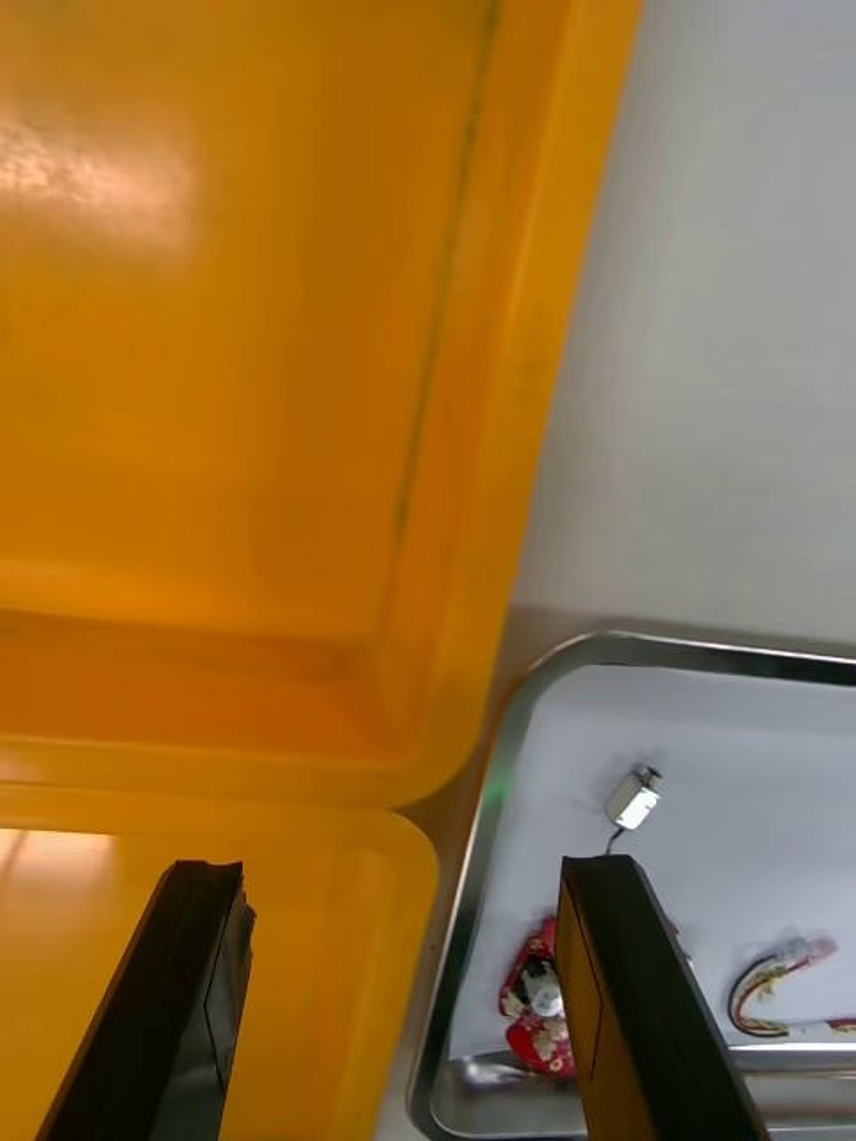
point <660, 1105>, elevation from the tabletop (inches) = 8
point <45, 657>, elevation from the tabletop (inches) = 1
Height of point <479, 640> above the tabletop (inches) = 3
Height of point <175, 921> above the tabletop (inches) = 6
